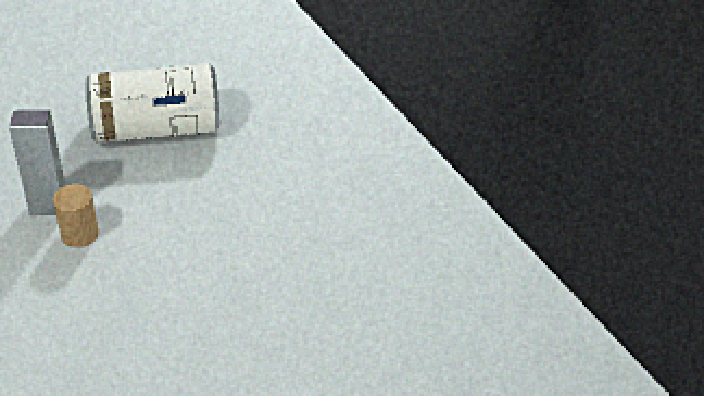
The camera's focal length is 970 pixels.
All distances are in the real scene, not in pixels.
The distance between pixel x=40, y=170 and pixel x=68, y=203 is 1.6 inches.
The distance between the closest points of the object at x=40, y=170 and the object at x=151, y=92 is 2.3 inches.
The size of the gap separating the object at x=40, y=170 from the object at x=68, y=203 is 0.5 inches.
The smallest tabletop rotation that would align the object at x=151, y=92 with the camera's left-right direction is 12°.
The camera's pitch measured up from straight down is 46°.
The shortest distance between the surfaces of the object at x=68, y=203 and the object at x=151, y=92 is 3.3 inches.
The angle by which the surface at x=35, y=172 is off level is 90°.
